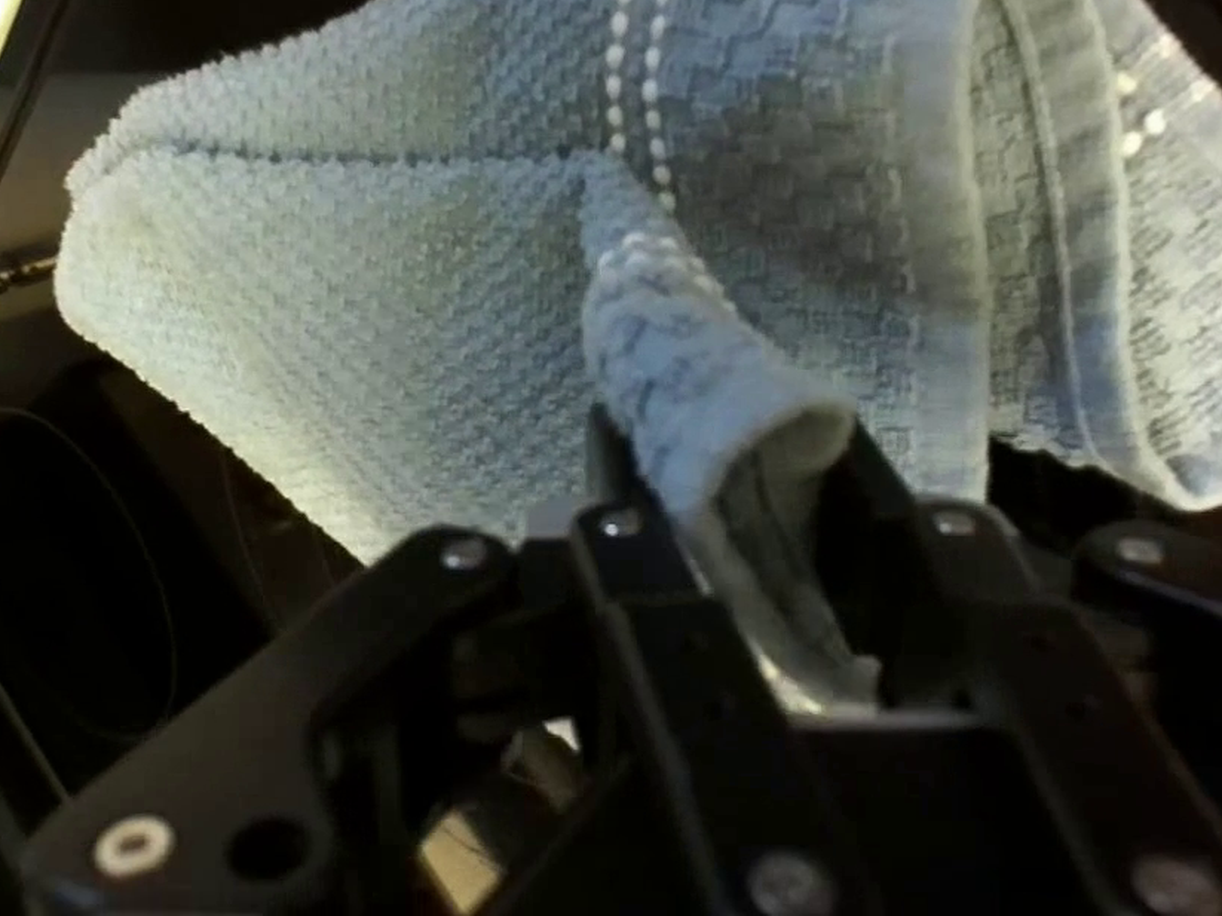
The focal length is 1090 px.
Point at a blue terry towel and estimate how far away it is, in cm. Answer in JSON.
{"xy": [778, 161], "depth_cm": 18.1}
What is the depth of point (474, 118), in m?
0.21
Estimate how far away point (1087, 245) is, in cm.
17.2
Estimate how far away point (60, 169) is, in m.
0.37
